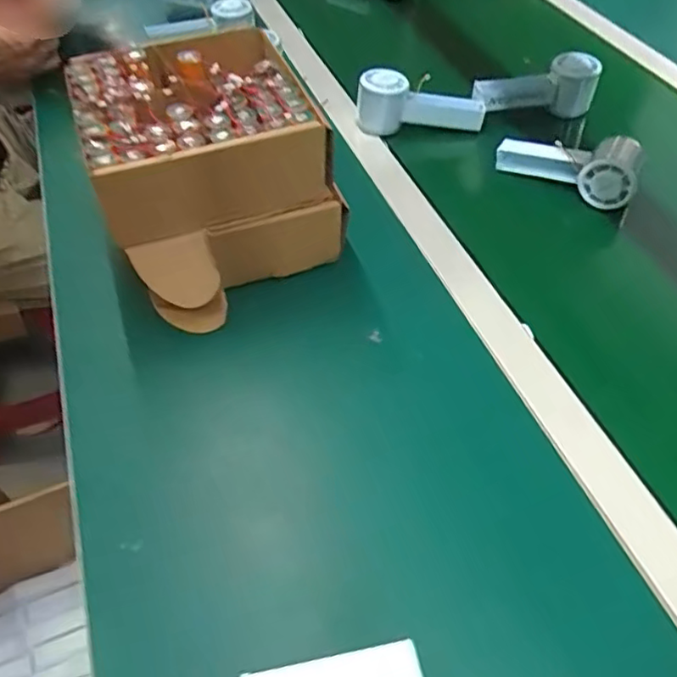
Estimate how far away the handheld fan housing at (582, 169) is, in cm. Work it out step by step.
Endpoints: (495, 168), (641, 168)
Real size ~ 16.2 cm
Size in the image = 641 - 495 = 146 px
Focal length ~ 630 px
Distance = focal length * real size / size in the image = 630 * 16.2 / 146 = 69.9 cm
